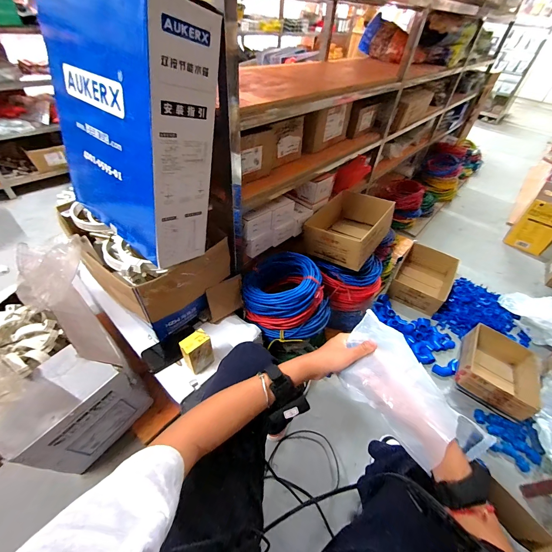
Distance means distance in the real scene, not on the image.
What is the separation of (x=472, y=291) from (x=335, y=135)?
3.061 ft

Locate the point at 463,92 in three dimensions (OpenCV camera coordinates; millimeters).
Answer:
(1346, -1318, 1947)

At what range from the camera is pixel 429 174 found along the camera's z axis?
1938 mm

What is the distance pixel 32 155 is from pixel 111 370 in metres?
1.645

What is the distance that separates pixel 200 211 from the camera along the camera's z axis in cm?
61.8

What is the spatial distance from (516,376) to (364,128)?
112.4cm

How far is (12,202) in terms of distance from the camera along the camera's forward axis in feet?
5.011

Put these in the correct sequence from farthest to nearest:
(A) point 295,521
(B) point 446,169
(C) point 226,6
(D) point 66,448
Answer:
(B) point 446,169 → (A) point 295,521 → (D) point 66,448 → (C) point 226,6

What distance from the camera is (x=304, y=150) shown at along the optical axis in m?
0.930

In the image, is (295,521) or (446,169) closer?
(295,521)

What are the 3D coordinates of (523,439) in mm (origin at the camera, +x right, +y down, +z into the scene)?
(783, 519, 858)

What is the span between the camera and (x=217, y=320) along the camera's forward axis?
0.817m

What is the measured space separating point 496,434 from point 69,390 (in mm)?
1241

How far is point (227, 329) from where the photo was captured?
81.2 cm

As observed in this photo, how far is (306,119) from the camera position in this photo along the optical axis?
0.856 metres

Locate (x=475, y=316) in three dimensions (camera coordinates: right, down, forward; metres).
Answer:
(0.836, 0.171, 1.138)

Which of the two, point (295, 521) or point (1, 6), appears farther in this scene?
point (1, 6)

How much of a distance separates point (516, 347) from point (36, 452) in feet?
4.899

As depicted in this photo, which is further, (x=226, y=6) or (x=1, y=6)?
(x=1, y=6)

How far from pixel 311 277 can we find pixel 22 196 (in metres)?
1.806

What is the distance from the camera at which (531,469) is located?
2.722ft

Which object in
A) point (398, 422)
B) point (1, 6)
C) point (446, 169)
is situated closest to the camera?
point (398, 422)

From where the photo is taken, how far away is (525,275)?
1.485 metres
